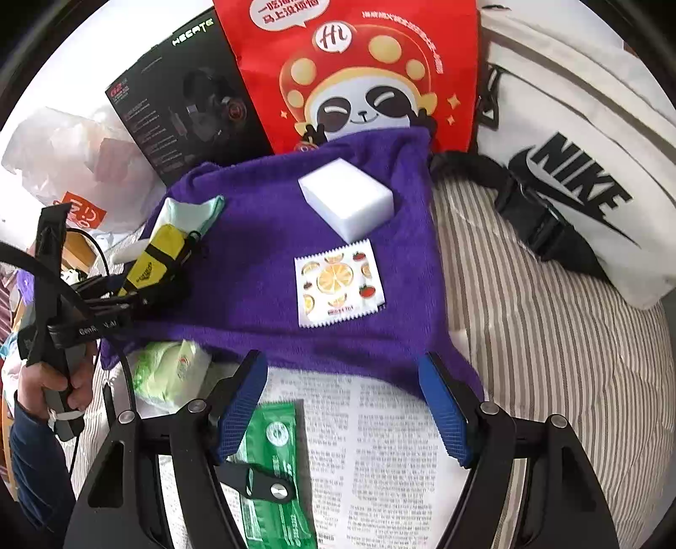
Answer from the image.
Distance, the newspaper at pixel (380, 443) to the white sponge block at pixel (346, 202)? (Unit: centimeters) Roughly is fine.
18 centimeters
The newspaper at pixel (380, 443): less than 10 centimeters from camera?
No
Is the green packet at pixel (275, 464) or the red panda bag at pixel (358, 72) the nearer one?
The green packet
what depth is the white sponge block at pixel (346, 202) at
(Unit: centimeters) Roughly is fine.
20 centimeters
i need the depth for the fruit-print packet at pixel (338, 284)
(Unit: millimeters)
193 millimeters
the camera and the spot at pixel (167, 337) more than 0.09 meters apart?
Yes
